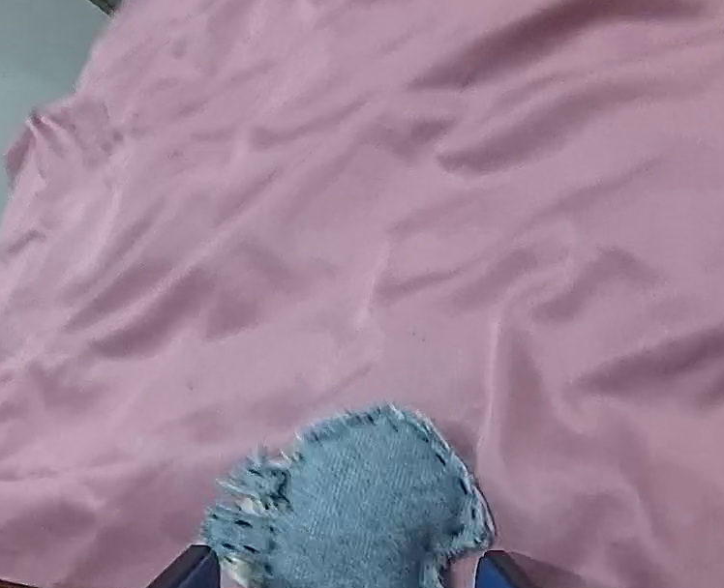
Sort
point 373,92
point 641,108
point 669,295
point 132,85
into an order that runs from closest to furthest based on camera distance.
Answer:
point 669,295 → point 641,108 → point 373,92 → point 132,85

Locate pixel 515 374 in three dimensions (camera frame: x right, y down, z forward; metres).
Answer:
(0.038, 0.019, 0.175)

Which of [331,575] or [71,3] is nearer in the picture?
[331,575]

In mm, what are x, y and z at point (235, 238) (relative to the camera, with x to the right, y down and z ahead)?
(-49, -22, 277)

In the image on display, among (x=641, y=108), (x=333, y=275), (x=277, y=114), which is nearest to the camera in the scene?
(x=641, y=108)

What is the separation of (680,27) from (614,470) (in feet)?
0.441

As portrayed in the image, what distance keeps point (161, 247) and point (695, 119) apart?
0.234 m

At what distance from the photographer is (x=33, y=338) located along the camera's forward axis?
14.86 inches

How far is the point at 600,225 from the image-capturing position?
180 mm

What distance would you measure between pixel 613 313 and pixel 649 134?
0.054 m

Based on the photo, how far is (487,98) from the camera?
9.07 inches

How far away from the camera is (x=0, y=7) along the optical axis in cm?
127.5

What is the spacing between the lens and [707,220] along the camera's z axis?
0.157 meters

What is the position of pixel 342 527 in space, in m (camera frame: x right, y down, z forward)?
(-0.004, 0.046, 0.136)

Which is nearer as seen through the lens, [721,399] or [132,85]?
[721,399]

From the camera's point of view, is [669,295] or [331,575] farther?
[669,295]

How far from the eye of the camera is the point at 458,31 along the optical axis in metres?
0.254

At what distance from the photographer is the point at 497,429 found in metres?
0.171

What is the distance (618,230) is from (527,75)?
2.89 inches

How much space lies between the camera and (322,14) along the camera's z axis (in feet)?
1.077

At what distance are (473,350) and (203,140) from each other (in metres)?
0.204

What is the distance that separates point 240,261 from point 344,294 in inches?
2.25

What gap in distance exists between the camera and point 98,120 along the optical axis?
0.423 m
